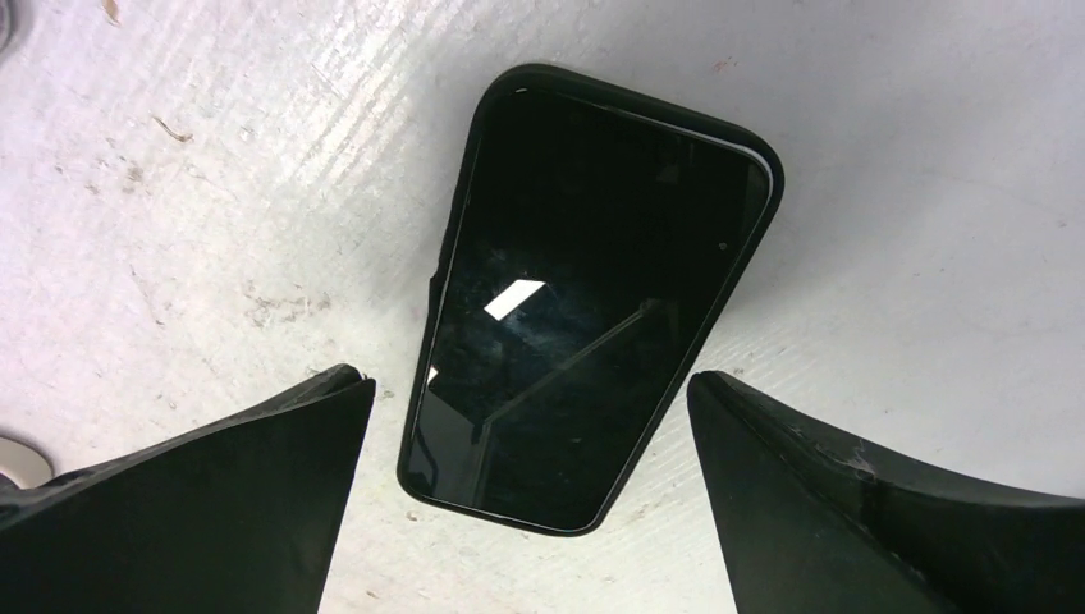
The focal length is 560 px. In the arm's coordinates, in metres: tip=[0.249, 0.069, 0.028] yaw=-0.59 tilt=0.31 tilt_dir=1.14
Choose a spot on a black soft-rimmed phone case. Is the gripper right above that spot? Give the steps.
Black soft-rimmed phone case: at (540, 77)
Where the gripper would land: (530, 341)
Error right in the picture ≈ 0.002 m
Error up in the picture ≈ 0.072 m
Picture right, in the arm's axes = (cos(yaw), sin(yaw)) = (cos(-0.59), sin(-0.59)) = (0.831, -0.556)
Picture up, in the arm's axes = (-sin(yaw), cos(yaw)) = (0.556, 0.831)
Move = error right × picture right + error up × picture up = 0.002 × (0.831, -0.556) + 0.072 × (0.556, 0.831) = (0.042, 0.059) m
New position = tip + move = (0.249, 0.069) + (0.042, 0.059) = (0.291, 0.128) m
Length of the move = √(0.042² + 0.059²) = 0.072 m
Lined up (within 0.02 m)? 0.072 ≥ 0.02, so no
